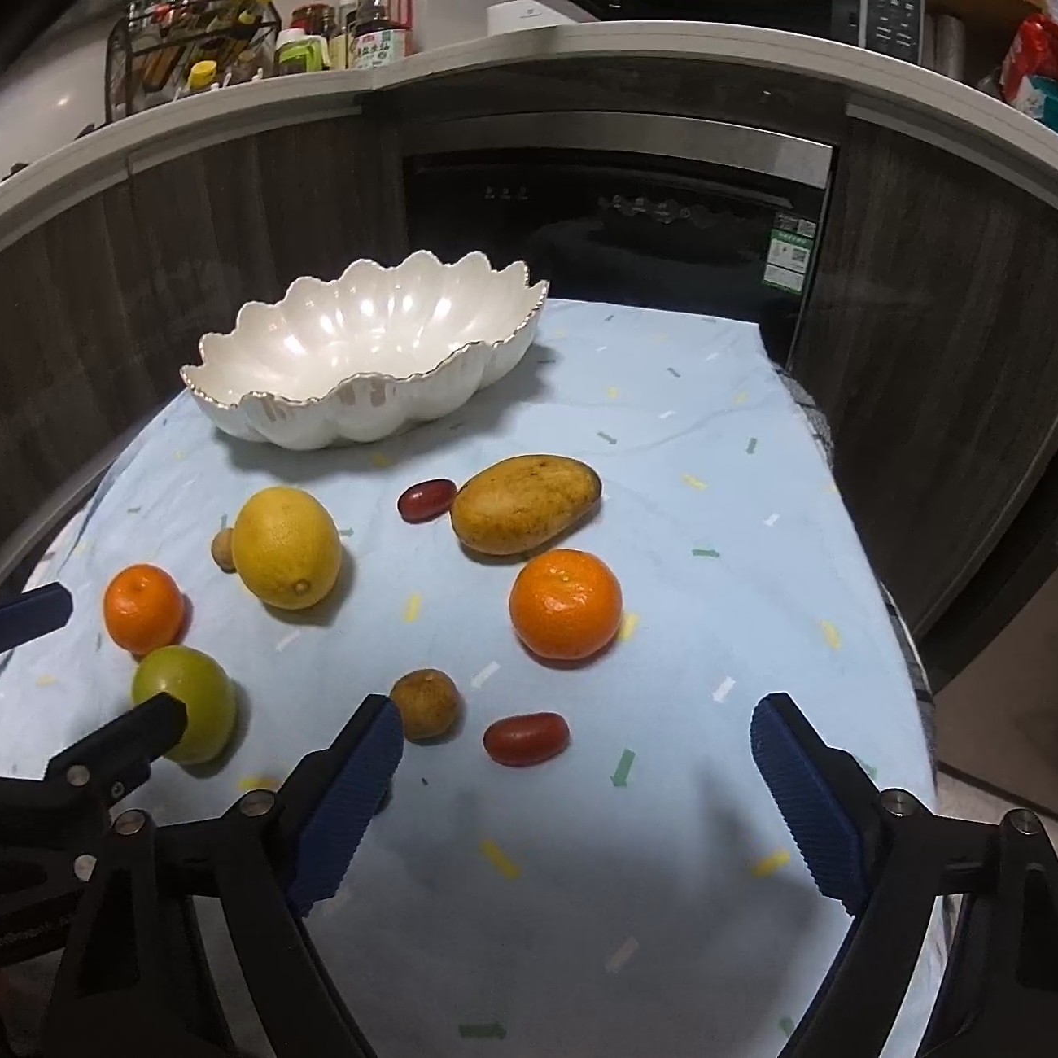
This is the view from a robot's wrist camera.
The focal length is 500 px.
From the lens, the white scalloped bowl is about 38.5 centimeters away.
From the lens, the lemon at pixel (286,545) is about 18.5 centimeters away.
From the lens, the small red oval fruit at pixel (517,740) is about 16.6 centimeters away.
The physical length of the small red oval fruit at pixel (517,740) comes to roughly 3.0 centimeters.
